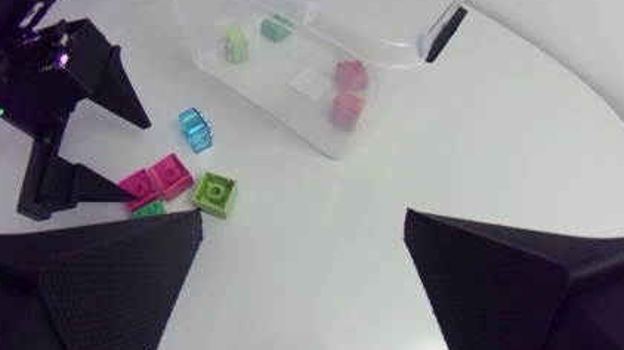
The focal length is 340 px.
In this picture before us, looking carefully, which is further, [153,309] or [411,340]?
[411,340]

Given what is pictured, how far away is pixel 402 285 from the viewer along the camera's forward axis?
0.29 m

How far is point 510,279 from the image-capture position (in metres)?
0.06

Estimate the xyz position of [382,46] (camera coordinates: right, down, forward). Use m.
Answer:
(0.041, -0.073, 0.179)

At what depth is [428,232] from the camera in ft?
0.30

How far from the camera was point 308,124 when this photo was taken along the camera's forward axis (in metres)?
0.33

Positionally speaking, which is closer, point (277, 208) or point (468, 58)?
point (277, 208)

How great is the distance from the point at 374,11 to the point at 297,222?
0.803 feet

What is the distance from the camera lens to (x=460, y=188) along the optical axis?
34.5cm

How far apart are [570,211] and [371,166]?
0.28m

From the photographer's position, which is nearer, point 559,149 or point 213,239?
point 213,239

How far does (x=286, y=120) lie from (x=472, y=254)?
0.970 ft

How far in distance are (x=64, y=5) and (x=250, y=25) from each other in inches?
19.17

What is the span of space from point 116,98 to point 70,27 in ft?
0.37

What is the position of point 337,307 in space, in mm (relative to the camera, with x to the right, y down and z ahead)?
(22, 115, 274)

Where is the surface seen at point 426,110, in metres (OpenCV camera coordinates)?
(0.142, -0.078, 0.395)

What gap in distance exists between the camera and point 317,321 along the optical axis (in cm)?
26.7

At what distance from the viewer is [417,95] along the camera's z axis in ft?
1.33

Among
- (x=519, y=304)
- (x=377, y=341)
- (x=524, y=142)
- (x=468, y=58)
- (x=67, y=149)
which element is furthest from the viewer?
(x=468, y=58)

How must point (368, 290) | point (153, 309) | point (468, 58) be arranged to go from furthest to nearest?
point (468, 58) → point (368, 290) → point (153, 309)

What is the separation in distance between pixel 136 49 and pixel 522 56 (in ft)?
2.08

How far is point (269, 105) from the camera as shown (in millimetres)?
348

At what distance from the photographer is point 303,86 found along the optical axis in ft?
0.91
